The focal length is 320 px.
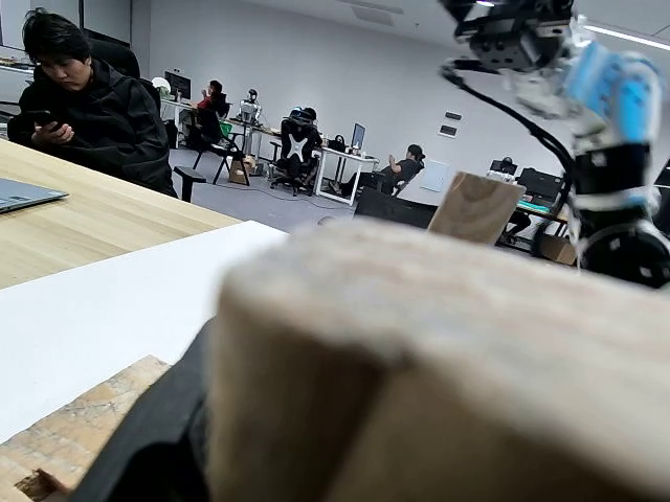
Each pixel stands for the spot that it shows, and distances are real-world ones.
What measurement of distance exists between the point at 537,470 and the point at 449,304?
32 mm

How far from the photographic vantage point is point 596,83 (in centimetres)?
28.0

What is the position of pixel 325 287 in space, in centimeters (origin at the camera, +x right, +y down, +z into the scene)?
(-0.4, 0.2, 5.6)

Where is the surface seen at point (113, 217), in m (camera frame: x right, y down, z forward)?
(-0.427, -0.110, 0.582)

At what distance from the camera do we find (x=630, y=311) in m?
0.063

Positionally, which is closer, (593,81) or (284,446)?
(284,446)

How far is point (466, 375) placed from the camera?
0.046 m

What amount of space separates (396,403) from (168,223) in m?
0.695

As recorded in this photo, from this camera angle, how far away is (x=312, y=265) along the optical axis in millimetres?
62

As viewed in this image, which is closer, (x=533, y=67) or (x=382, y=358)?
(x=382, y=358)

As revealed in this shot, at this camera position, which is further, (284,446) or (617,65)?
(617,65)

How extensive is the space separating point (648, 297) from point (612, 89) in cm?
32.4

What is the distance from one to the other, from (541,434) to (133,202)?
2.667 ft

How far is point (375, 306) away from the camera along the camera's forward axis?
0.051 metres

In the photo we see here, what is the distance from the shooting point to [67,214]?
21.27 inches

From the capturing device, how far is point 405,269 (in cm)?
6.1

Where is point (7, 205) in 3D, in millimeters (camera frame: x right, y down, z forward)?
(-537, -113, 495)

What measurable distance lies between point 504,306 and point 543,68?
1.038 feet

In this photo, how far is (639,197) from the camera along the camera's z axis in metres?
0.315

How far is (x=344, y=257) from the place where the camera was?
6.3 cm

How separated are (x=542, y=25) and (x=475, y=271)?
0.292 m
